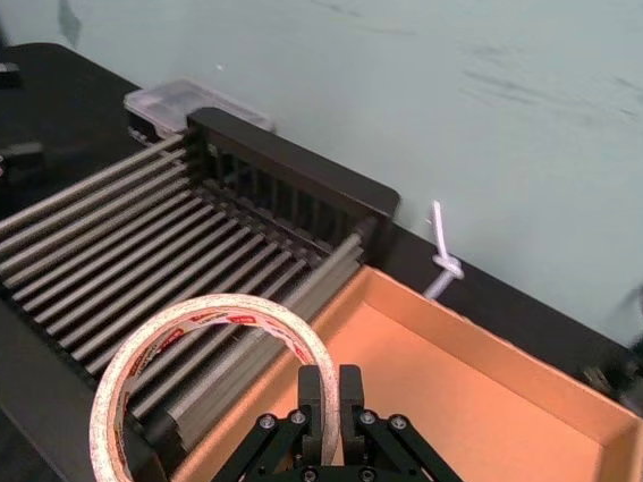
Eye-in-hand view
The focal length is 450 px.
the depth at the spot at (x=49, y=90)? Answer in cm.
61.9 centimetres
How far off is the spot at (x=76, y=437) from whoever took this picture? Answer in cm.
19.0 centimetres
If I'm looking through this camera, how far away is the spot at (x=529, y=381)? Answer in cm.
30.4 centimetres
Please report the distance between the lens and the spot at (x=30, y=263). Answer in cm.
33.1 centimetres
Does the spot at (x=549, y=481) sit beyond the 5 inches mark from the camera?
yep
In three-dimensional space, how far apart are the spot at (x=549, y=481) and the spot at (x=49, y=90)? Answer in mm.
725 millimetres
